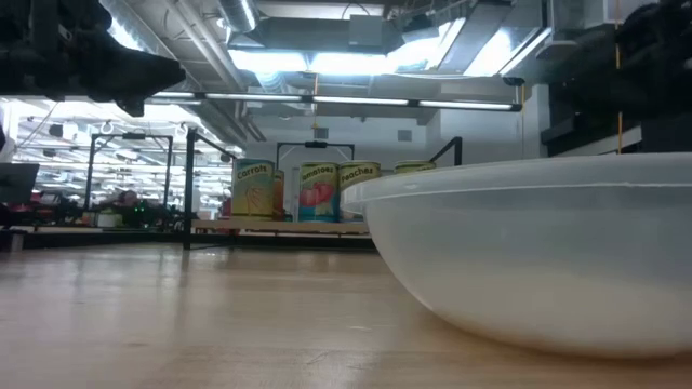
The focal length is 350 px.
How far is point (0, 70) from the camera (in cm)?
35.4
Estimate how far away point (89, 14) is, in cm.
38.4
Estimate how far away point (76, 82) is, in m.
0.365
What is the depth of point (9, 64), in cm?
35.4
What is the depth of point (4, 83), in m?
0.362
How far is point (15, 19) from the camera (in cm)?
37.2
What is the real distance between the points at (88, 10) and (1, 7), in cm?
7.8
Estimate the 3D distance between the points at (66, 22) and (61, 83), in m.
0.064
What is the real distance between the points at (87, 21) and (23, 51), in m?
0.068
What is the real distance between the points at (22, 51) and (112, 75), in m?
0.089
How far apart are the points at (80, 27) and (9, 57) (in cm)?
7.2
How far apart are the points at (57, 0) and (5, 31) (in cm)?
13.3
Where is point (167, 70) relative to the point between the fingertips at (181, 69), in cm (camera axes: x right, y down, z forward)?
-0.7, 0.7, -1.7
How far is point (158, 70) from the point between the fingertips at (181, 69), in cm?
2.7
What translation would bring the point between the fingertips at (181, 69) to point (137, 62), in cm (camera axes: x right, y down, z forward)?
-3.3, 0.2, -2.7
